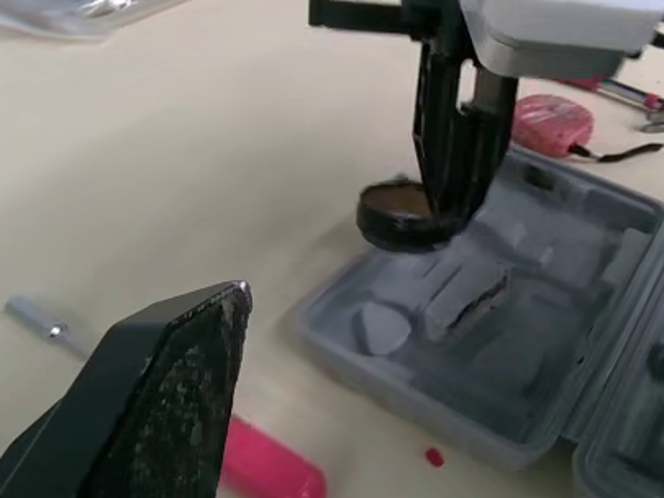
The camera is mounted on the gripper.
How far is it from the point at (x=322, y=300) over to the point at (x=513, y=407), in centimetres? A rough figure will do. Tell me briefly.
About 10 centimeters.
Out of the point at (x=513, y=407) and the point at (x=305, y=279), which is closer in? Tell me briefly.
The point at (x=513, y=407) is the nearer one.
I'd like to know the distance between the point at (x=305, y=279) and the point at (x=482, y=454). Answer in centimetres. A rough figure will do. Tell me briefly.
My estimate is 12 centimeters.
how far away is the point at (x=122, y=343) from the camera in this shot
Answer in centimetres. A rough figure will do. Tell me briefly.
I'd estimate 7 centimeters.
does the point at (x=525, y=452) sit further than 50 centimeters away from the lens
no
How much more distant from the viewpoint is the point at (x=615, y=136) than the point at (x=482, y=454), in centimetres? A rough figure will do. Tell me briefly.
Just about 20 centimeters.
